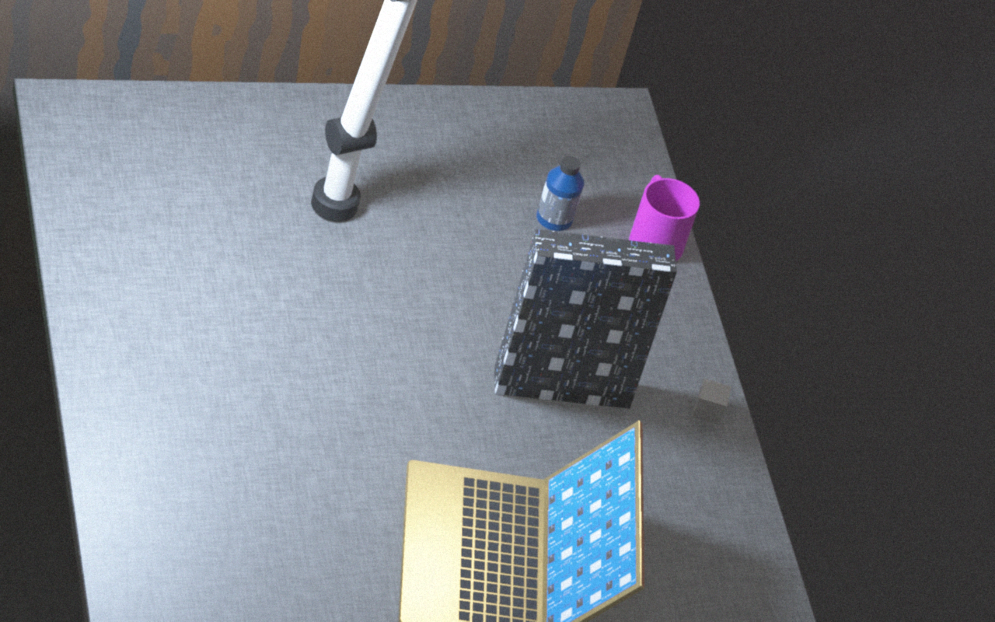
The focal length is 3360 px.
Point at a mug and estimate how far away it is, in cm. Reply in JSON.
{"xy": [665, 214], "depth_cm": 529.4}
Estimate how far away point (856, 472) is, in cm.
599.4
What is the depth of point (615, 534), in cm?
468.2
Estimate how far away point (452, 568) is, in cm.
473.2
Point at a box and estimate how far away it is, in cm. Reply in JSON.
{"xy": [584, 319], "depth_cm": 488.3}
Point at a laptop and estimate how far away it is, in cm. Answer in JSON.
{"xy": [525, 539], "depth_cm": 479.6}
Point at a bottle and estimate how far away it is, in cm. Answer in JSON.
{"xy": [561, 195], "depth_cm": 520.6}
